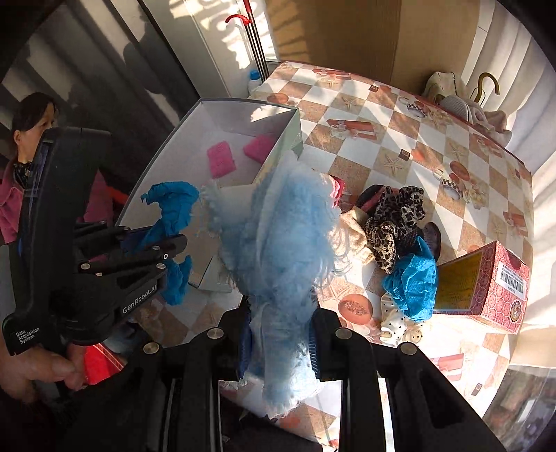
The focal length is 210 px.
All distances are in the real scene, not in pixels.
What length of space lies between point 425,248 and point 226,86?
1.123 m

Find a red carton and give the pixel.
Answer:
(486,289)

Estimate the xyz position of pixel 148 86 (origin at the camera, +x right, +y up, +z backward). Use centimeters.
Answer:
(-68.1, 78.6, -74.6)

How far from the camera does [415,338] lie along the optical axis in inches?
8.36

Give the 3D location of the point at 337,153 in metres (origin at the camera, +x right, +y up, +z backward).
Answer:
(0.102, 0.149, -0.352)

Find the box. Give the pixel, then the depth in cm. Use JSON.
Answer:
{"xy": [173, 139], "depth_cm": 31.9}

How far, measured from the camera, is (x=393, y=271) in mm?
233

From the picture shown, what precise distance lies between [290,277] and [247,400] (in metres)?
0.275

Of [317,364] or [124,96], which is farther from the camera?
[124,96]

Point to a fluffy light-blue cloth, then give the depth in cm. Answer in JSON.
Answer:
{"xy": [278, 226], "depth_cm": 10.1}

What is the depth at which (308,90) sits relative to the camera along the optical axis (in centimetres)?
41.4

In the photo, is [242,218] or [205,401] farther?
[242,218]

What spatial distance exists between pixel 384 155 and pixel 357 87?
21.4 cm

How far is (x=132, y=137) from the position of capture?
33.65 inches

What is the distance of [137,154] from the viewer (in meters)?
0.948

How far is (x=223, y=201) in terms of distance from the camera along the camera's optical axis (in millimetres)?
118

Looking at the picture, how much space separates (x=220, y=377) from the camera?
0.064 m

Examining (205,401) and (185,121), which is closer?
(205,401)

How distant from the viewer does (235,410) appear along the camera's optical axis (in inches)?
9.75

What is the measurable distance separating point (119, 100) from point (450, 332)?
1.404m
